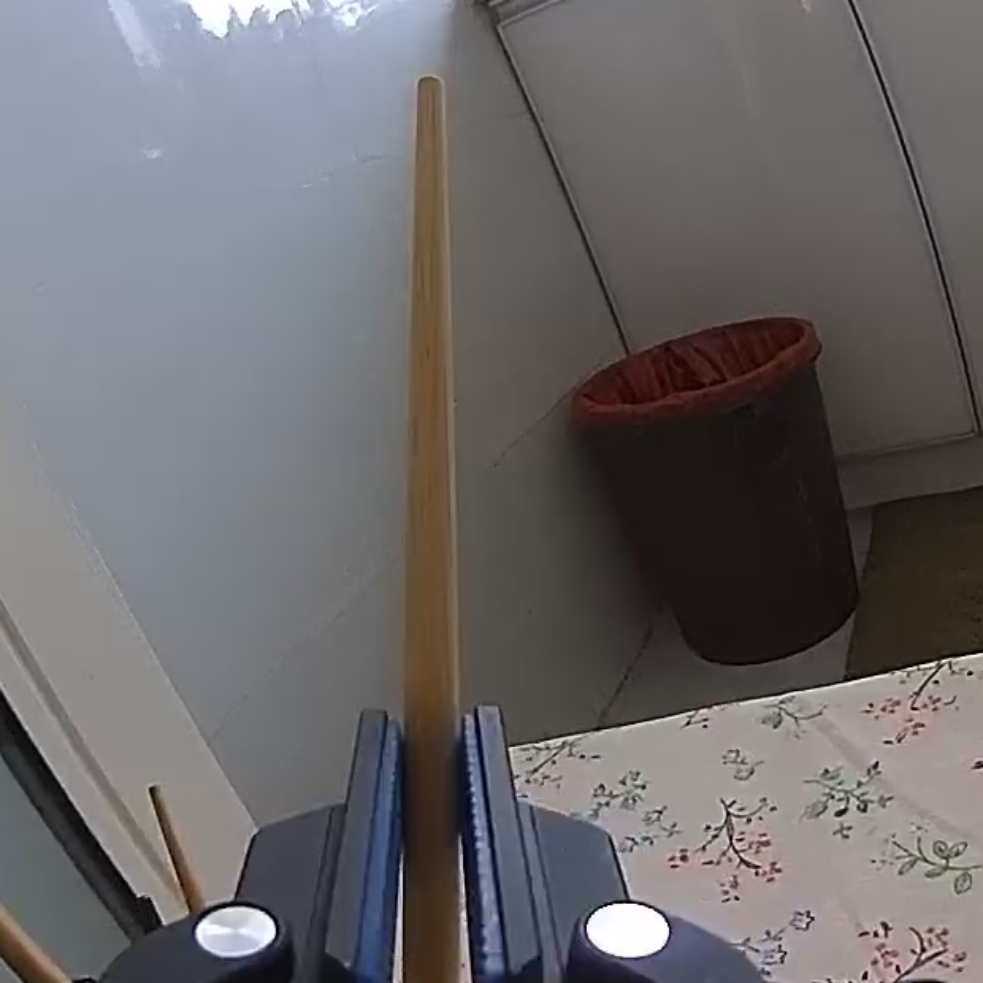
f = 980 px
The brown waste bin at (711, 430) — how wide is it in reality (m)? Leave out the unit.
0.222
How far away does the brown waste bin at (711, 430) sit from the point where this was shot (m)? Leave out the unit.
0.859
